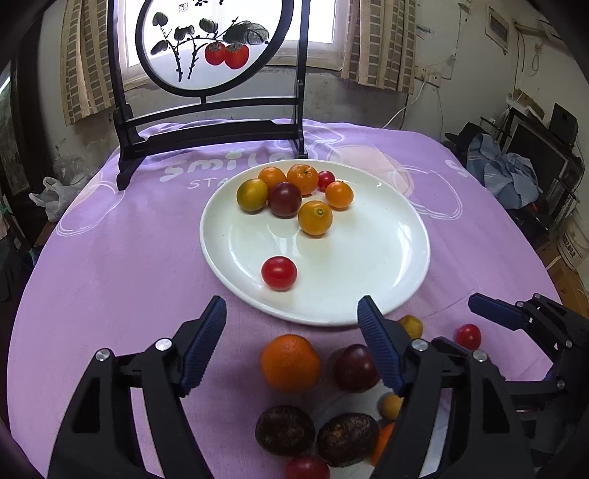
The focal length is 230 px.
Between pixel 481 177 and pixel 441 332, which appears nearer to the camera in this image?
pixel 441 332

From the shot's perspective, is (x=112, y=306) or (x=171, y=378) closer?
(x=171, y=378)

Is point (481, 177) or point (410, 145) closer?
point (410, 145)

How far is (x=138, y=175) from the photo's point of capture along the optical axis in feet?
1.15

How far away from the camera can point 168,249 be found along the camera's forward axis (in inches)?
9.23

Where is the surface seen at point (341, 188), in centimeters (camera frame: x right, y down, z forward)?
(6.3, -6.8, 27.3)

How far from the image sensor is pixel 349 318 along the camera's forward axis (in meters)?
0.16

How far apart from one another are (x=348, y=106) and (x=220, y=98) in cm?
58.7

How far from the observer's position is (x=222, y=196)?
26.3cm

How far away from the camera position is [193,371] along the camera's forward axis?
6.8 cm

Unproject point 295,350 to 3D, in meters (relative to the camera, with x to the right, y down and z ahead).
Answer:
(0.003, 0.071, 0.138)

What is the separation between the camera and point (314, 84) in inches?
32.30

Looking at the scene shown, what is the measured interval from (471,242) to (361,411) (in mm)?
284

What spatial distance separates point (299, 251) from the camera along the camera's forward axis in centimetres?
24.1

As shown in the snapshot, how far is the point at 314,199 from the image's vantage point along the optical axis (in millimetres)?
303

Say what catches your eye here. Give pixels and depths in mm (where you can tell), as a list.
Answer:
- round painted screen (214, 44)
- plate (356, 261): 234 mm
- purple tomato (355, 368): 135 mm
- cloth (129, 258): 219 mm

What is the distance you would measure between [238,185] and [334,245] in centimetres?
14.5

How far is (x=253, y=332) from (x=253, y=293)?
0.03 m
